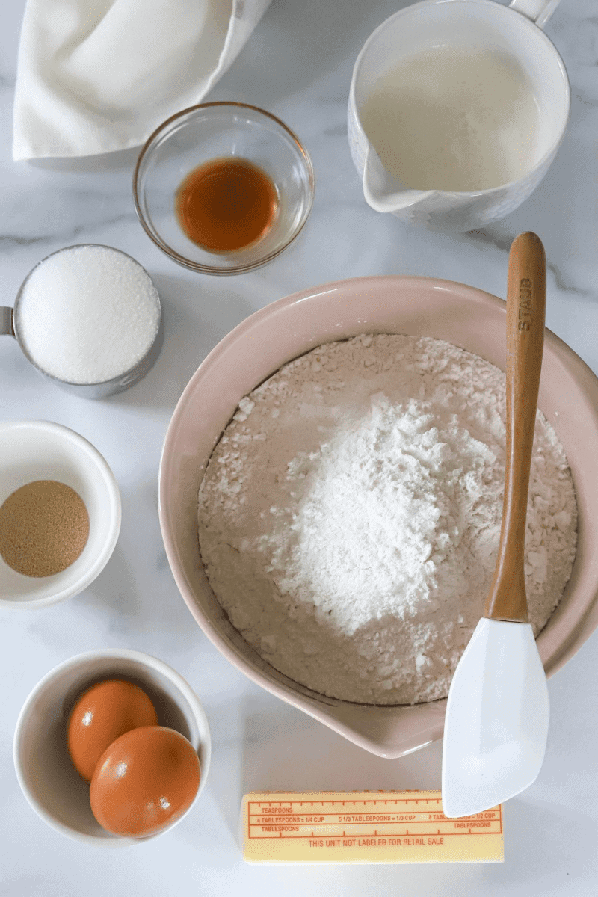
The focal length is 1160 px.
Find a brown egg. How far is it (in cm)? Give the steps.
Position in the image: (144, 781)
Opposite edges: (102, 825), (185, 738)
Span in the image = √((185 - 102)² + (825 - 738)²) = 120 px
Physical span ≈ 5.1 cm
Depth = focal length · physical span / span in the image = 1160 · 5.1 / 120 = 49.3 cm
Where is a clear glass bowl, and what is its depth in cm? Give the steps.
Position in the image: (215, 143)
Opposite edges: (133, 190), (312, 169)
Span in the image = √((312 - 133)² + (190 - 169)²) = 180 px
Physical span ≈ 8.9 cm
Depth = focal length · physical span / span in the image = 1160 · 8.9 / 180 = 57.4 cm
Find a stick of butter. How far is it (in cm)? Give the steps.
Position in the image: (365, 829)
Opposite edges: (241, 824), (501, 834)
Span in the image = √((501 - 241)² + (834 - 824)²) = 260 px
Physical span ≈ 12.1 cm
Depth = focal length · physical span / span in the image = 1160 · 12.1 / 260 = 54.0 cm
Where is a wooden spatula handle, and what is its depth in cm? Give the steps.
Position in the image: (519, 418)
Opposite edges: (508, 617), (530, 232)
Span in the image = √((530 - 508)² + (617 - 232)²) = 386 px
Physical span ≈ 15.8 cm
Depth = focal length · physical span / span in the image = 1160 · 15.8 / 386 = 47.5 cm
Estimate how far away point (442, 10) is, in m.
0.52
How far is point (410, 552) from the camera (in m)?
0.49
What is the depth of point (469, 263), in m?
0.58
